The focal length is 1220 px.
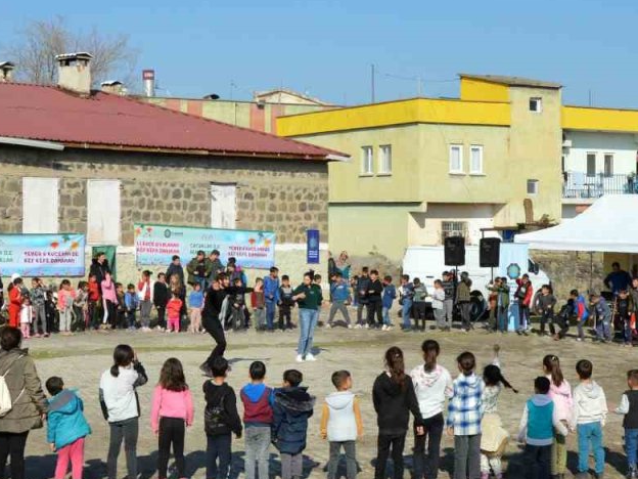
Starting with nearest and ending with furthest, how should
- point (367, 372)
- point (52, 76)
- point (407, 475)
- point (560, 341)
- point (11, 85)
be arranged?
point (407, 475), point (367, 372), point (560, 341), point (11, 85), point (52, 76)

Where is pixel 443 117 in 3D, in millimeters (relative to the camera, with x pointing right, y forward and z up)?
(4639, 45465, 4565)

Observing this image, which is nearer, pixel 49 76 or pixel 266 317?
pixel 266 317

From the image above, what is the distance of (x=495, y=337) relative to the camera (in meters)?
26.9

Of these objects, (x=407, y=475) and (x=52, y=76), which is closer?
(x=407, y=475)

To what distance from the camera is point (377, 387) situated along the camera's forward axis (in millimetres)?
11268

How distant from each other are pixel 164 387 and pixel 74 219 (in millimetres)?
17705

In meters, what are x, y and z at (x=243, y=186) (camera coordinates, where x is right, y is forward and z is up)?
(-1.92, 31.06, 1.34)

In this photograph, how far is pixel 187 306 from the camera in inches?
1083

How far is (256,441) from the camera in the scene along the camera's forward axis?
11344 mm

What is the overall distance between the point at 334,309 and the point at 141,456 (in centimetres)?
1534

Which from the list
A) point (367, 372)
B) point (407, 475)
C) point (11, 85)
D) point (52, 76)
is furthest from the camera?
point (52, 76)

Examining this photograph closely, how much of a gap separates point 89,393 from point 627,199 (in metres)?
15.7

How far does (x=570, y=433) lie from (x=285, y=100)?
50514 mm

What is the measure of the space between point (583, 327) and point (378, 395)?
17.1 m

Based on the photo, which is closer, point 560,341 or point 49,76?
point 560,341

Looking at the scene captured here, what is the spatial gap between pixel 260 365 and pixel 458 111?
35918 millimetres

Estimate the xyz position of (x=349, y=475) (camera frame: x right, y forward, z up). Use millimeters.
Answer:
(291, 11809, -2272)

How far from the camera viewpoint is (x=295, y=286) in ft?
102

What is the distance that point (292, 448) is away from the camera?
11.3 metres

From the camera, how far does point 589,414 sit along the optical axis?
40.9 feet

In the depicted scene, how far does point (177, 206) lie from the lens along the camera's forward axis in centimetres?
2988

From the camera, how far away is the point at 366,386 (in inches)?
727
